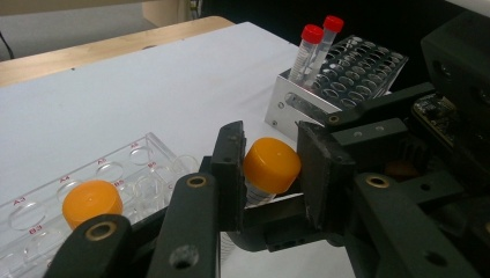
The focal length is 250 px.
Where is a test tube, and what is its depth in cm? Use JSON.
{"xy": [312, 35], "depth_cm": 25.7}
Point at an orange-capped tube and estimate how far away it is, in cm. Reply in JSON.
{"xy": [93, 199], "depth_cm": 10.2}
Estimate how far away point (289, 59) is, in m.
0.497
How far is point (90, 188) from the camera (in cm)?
10.5
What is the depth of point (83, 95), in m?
0.325
